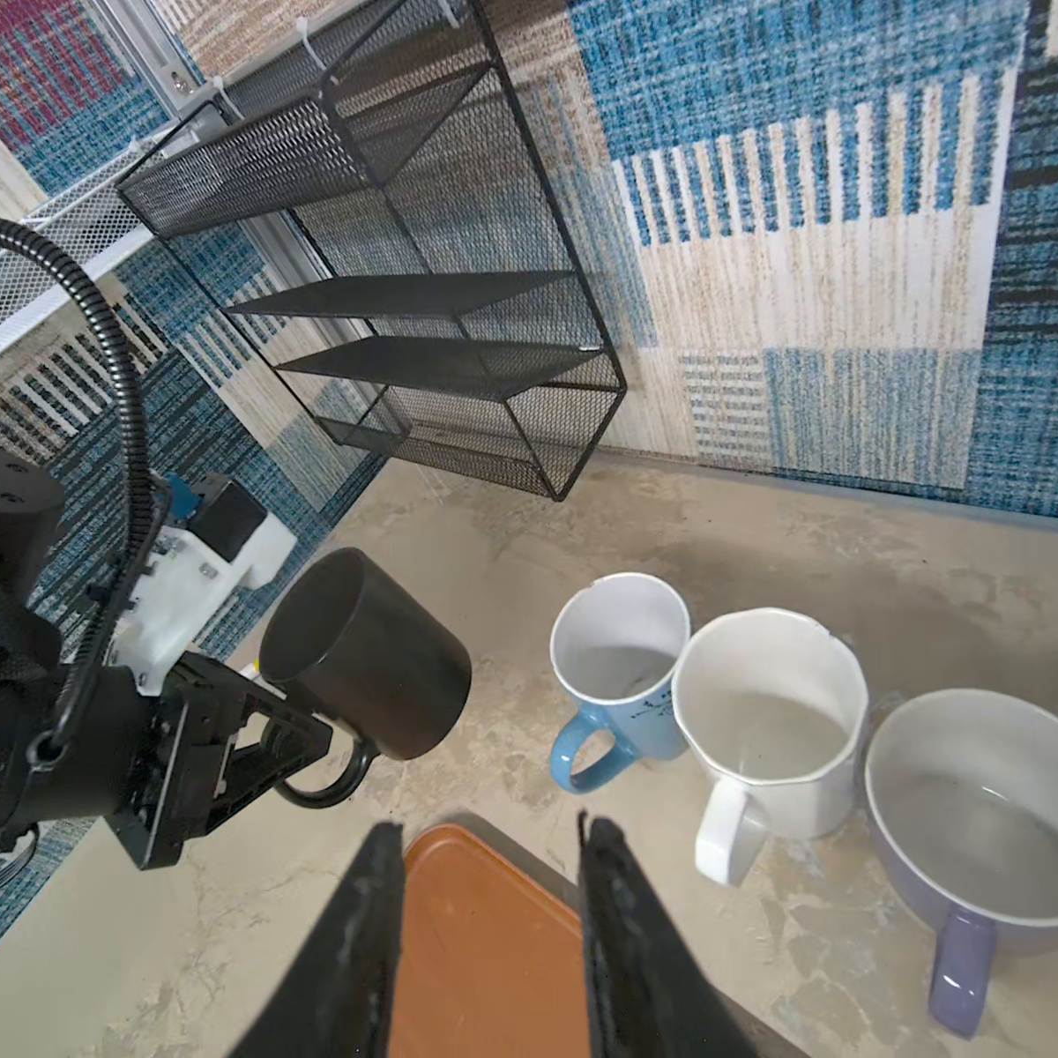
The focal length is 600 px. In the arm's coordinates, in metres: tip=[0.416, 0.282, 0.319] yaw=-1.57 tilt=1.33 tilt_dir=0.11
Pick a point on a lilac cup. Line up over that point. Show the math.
Lilac cup: at (1002, 804)
Going straight down, the gripper lands: below the image
Error right in the image ≈ 0.157 m
Error up in the image ≈ 0.095 m
Image right, in the arm's axes = (cos(yaw), sin(yaw)) = (cos(-1.57), sin(-1.57)) = (0.001, -1.000)
Image up, in the arm's axes = (-sin(yaw), cos(yaw)) = (1.000, 0.001)
Move = error right × image right + error up × image up = 0.157 × (0.001, -1.000) + 0.095 × (1.000, 0.001) = (0.095, -0.157) m
Target = tip + move = (0.416, 0.282) + (0.095, -0.157) = (0.511, 0.125) m
Distance to move = √(0.095² + (-0.157)²) = 0.184 m
Lined up already (within 0.02 m)? 0.184 ≥ 0.02, so no
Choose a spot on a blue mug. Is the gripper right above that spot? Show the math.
Blue mug: at (618, 659)
Going straight down, the gripper lands: below the image
Error right in the image ≈ -0.014 m
Error up in the image ≈ 0.200 m
Image right, in the arm's axes = (cos(yaw), sin(yaw)) = (cos(-1.57), sin(-1.57)) = (0.001, -1.000)
Image up, in the arm's axes = (-sin(yaw), cos(yaw)) = (1.000, 0.001)
Move = error right × image right + error up × image up = -0.014 × (0.001, -1.000) + 0.200 × (1.000, 0.001) = (0.200, 0.014) m
Target = tip + move = (0.416, 0.282) + (0.200, 0.014) = (0.616, 0.296) m
Distance to move = √(0.200² + 0.014²) = 0.200 m
Lined up (within 0.02 m)? 0.200 ≥ 0.02, so no
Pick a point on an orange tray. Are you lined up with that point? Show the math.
Orange tray: at (481, 945)
Going straight down, the gripper lands: below the image
Error right in the image ≈ -0.137 m
Error up in the image ≈ 0.072 m
Image right, in the arm's axes = (cos(yaw), sin(yaw)) = (cos(-1.57), sin(-1.57)) = (0.001, -1.000)
Image up, in the arm's axes = (-sin(yaw), cos(yaw)) = (1.000, 0.001)
Move = error right × image right + error up × image up = -0.137 × (0.001, -1.000) + 0.072 × (1.000, 0.001) = (0.072, 0.137) m
Target = tip + move = (0.416, 0.282) + (0.072, 0.137) = (0.488, 0.419) m
Distance to move = √(0.072² + 0.137²) = 0.155 m
Lined up (within 0.02 m)? 0.155 ≥ 0.02, so no
